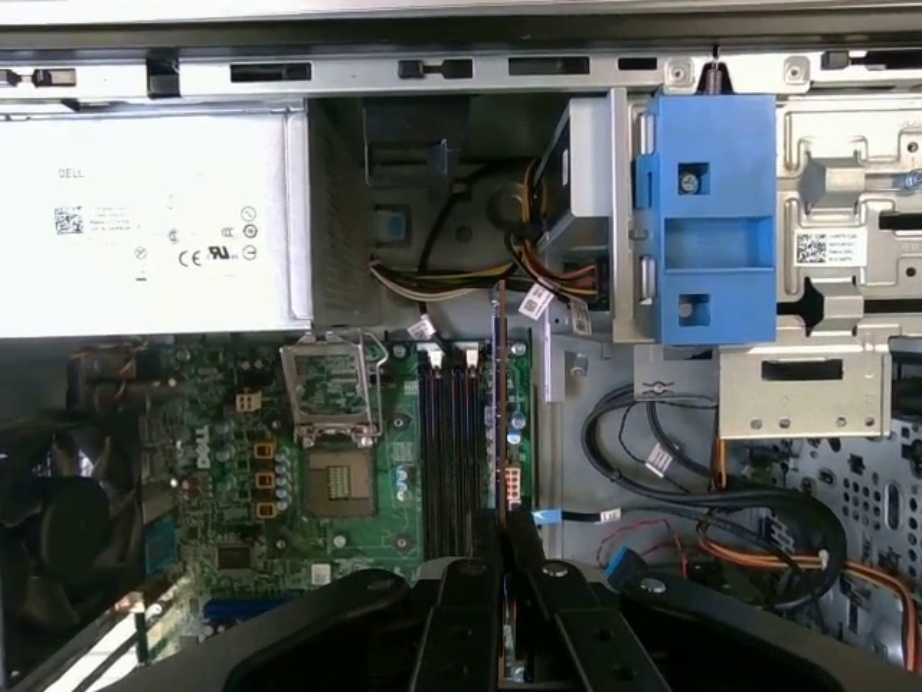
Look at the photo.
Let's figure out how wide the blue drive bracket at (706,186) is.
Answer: 1.8 in
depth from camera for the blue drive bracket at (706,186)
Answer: 7.4 in
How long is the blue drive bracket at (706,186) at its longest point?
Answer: 3.2 in
